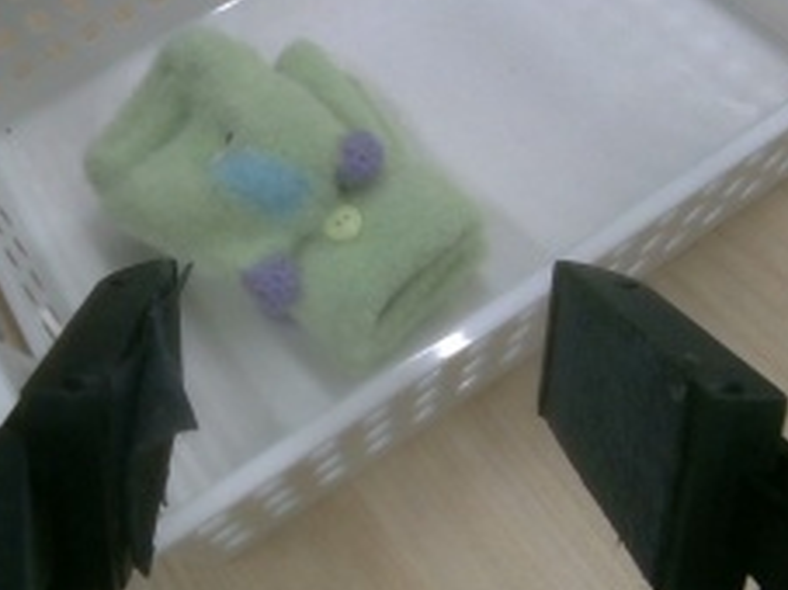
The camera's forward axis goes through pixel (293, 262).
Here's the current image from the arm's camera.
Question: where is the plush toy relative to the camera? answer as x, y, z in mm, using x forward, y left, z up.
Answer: (210, 11, 26)

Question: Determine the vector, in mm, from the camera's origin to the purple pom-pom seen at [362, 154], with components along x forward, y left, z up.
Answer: (216, -20, 31)

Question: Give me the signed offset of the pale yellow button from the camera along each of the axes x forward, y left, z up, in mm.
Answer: (219, -14, 12)

